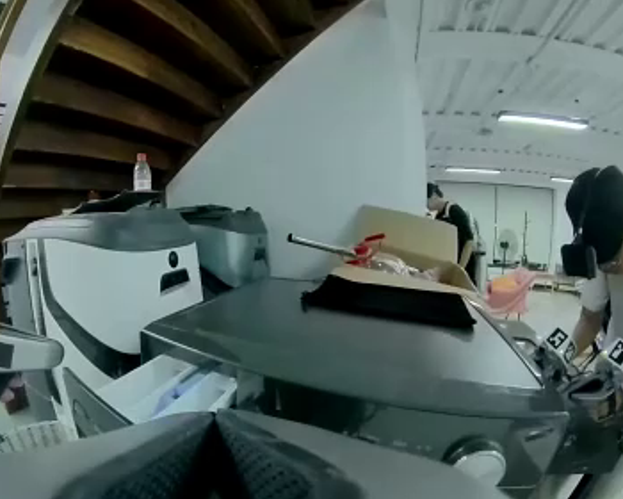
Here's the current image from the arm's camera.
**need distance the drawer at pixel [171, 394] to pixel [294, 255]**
1492mm.

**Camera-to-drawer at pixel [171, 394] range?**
295mm.

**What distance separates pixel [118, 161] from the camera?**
1354mm.

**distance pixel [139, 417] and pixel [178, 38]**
1490mm.

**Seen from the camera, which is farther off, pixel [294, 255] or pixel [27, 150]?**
Pixel [294, 255].

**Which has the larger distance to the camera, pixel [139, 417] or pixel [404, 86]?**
Pixel [404, 86].

